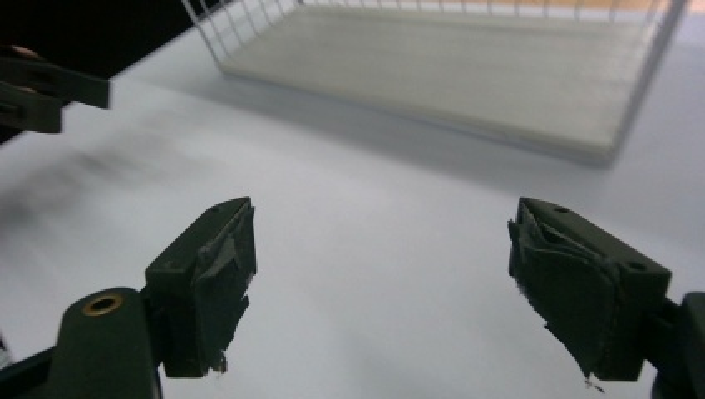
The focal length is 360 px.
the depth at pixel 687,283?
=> 7 in
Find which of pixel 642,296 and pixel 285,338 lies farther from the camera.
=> Pixel 285,338
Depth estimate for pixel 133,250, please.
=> 10 in
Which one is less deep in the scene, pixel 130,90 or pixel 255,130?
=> Pixel 255,130
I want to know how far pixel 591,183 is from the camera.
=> 9 in
